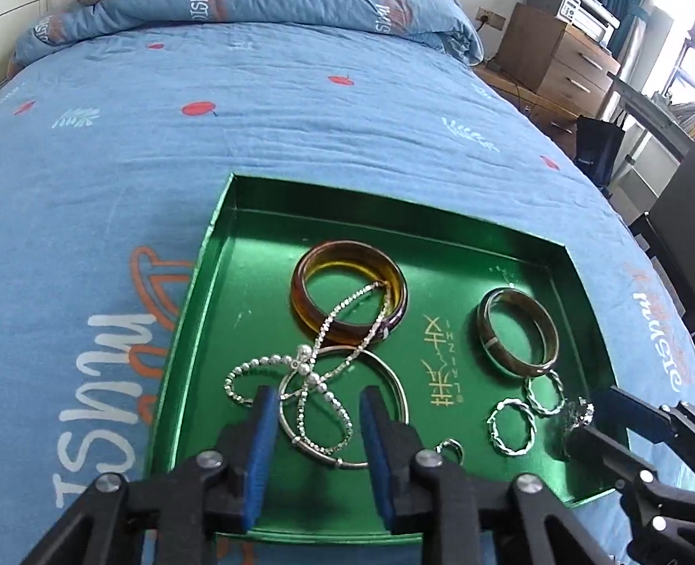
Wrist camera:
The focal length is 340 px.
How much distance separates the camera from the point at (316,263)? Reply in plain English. I'd estimate 22.2cm.
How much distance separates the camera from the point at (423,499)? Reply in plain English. I'd estimate 6.7cm.
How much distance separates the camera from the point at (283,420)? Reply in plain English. I'd estimate 15.8cm.
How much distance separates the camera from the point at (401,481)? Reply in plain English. I'd estimate 7.2cm.
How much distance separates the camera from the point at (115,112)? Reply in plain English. I'd estimate 32.5cm.
